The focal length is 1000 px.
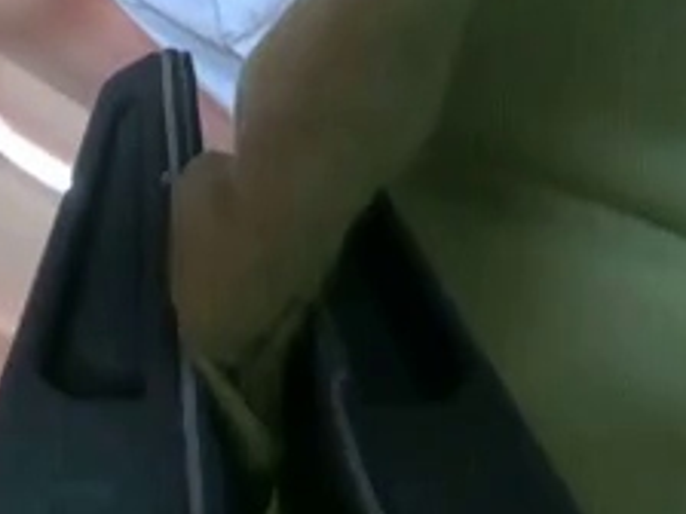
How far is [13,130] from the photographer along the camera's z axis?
576mm

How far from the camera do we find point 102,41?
2.027 feet

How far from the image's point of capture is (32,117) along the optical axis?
1.897 feet

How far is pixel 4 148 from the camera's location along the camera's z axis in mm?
579
